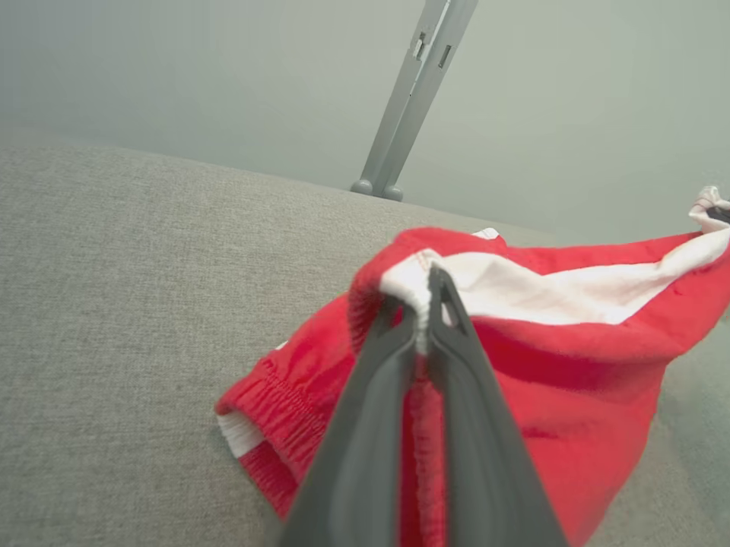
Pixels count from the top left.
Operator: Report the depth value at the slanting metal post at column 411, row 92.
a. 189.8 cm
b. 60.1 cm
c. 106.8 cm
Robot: b
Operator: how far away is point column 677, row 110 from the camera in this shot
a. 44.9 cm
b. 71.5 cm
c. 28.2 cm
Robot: b
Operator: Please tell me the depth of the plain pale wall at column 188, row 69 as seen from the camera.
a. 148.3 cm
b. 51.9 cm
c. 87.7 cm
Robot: b
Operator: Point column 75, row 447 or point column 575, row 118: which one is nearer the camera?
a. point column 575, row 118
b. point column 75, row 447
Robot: b
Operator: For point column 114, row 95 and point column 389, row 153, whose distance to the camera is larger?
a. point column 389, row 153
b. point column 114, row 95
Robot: a
